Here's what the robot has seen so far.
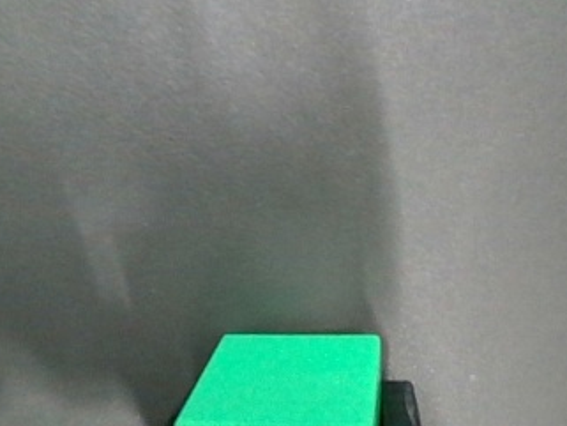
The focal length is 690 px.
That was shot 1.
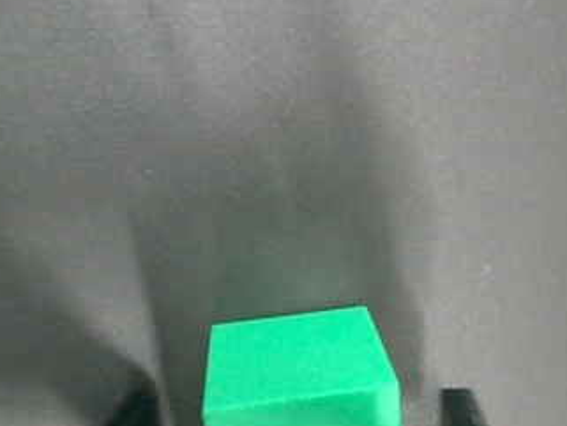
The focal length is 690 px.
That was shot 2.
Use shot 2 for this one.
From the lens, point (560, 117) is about 0.153m away.
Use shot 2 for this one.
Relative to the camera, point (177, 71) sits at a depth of 0.140m.
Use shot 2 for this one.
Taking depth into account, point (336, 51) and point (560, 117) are 0.055m apart.
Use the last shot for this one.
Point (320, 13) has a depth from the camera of 0.140m.
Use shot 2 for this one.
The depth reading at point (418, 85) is 0.147m.
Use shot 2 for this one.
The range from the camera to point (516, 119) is 0.152m.
